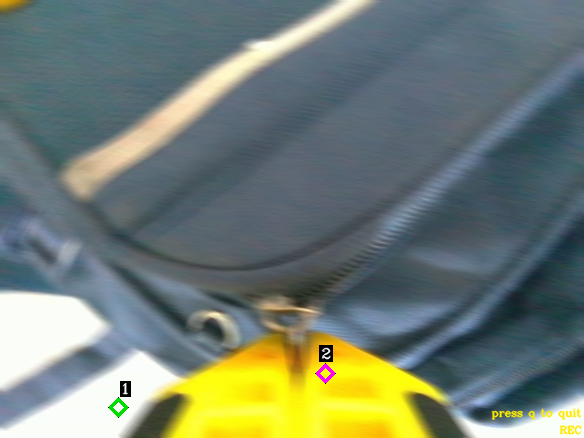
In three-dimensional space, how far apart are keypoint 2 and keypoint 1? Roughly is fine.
About 219 millimeters.

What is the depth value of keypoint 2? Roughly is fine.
About 71 millimeters.

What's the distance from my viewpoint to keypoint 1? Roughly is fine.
About 229 millimeters.

